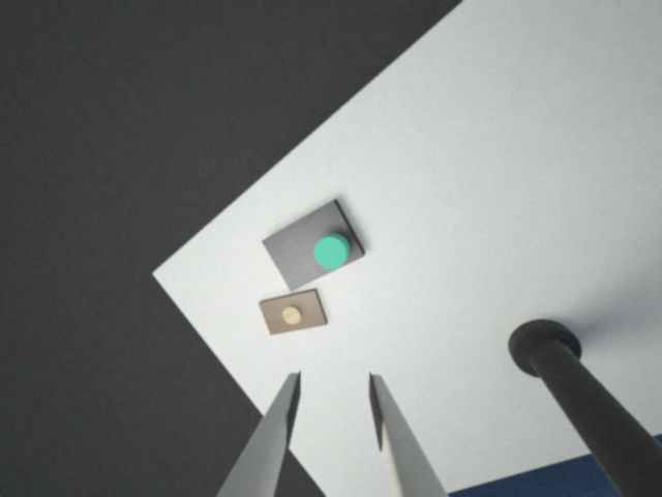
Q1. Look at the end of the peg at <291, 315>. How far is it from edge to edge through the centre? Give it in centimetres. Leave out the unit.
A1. 3

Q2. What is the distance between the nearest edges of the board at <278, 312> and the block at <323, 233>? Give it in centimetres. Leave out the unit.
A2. 1

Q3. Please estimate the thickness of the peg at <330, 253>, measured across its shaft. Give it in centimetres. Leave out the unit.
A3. 5

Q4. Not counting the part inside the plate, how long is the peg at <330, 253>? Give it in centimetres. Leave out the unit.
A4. 3

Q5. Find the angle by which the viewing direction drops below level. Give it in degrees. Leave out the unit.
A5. 70

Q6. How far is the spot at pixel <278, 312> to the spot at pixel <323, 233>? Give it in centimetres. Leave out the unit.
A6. 17

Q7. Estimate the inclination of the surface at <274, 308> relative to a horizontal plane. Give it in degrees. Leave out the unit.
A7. 0

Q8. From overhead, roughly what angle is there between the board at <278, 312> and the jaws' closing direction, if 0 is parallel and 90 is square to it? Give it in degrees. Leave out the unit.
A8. 19

